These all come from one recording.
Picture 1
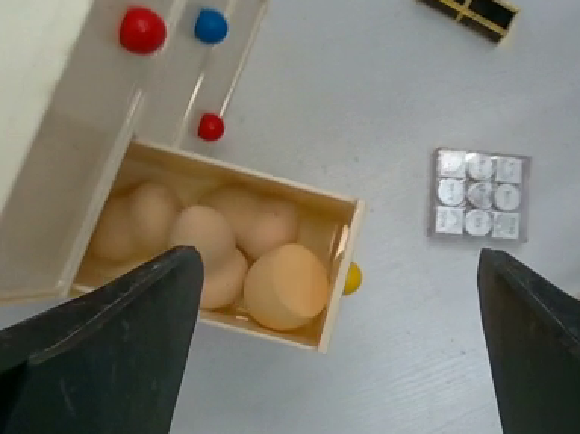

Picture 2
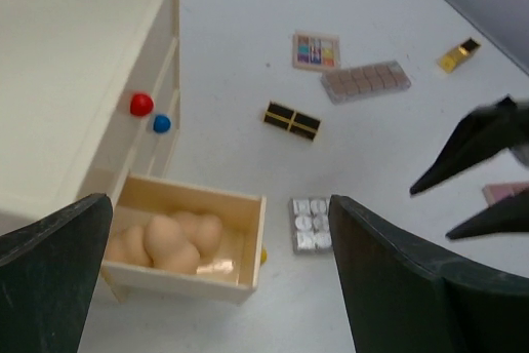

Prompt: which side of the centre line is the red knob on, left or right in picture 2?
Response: left

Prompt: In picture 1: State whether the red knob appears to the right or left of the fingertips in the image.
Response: left

